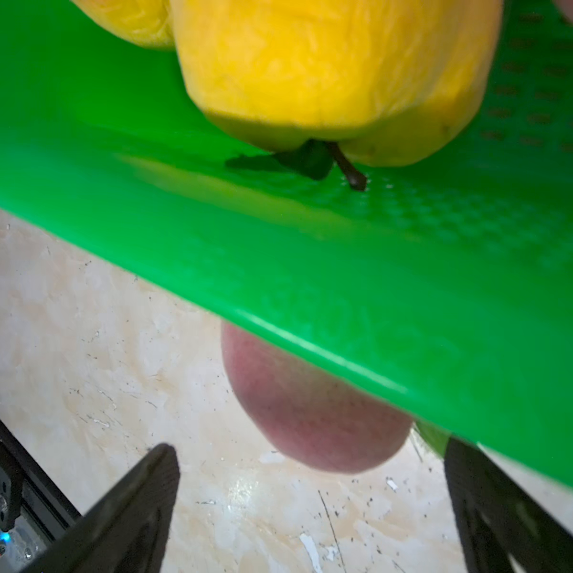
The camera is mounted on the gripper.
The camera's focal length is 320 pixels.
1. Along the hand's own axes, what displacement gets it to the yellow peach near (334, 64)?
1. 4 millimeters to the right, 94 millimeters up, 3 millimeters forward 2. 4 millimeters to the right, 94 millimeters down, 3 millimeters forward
1. 4 millimeters to the right, 94 millimeters up, 3 millimeters forward
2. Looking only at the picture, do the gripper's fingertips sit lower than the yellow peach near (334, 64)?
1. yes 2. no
1. yes
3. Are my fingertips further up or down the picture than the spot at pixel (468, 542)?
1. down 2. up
2. up
